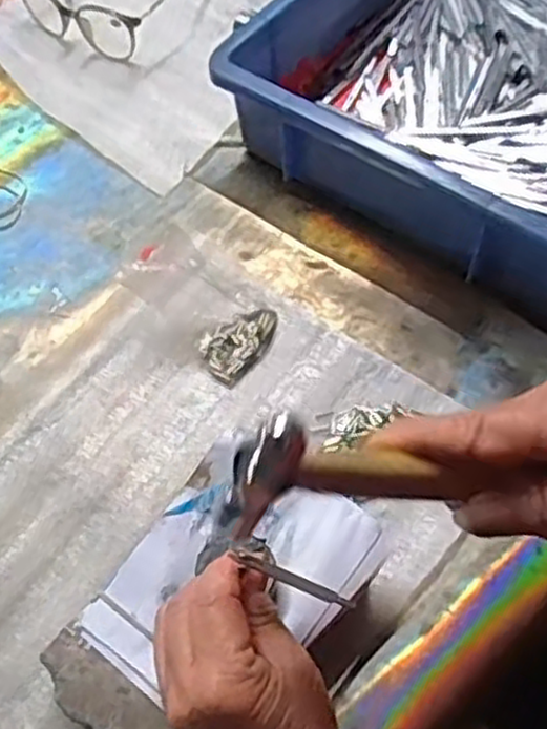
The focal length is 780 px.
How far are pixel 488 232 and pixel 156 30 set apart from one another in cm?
34.4

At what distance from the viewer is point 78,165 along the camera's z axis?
1.956 feet

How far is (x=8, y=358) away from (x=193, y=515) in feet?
0.62

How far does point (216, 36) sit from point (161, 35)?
4.5cm

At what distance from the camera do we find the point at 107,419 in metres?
0.47

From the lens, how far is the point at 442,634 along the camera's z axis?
405mm

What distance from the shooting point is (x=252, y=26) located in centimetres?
55.2

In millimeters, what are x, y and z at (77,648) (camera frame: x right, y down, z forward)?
(-96, 139, 361)

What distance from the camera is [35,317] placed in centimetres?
52.0

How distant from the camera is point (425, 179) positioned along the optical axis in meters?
0.48

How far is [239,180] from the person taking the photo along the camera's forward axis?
1.923 ft

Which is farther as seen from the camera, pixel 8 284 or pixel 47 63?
pixel 47 63

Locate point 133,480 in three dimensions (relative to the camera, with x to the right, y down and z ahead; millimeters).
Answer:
(-83, 69, 449)

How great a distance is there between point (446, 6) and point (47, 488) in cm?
46.2

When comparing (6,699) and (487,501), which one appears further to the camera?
(6,699)

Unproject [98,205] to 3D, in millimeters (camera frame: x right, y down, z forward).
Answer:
(-130, -113, 576)

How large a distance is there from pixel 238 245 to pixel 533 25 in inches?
9.99

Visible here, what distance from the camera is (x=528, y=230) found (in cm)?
45.2

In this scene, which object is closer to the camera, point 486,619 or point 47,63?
point 486,619

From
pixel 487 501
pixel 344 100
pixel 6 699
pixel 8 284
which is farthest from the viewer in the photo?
pixel 344 100

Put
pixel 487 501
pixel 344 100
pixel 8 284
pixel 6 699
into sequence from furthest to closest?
1. pixel 344 100
2. pixel 8 284
3. pixel 6 699
4. pixel 487 501

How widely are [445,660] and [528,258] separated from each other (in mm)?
223

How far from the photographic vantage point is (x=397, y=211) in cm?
51.8
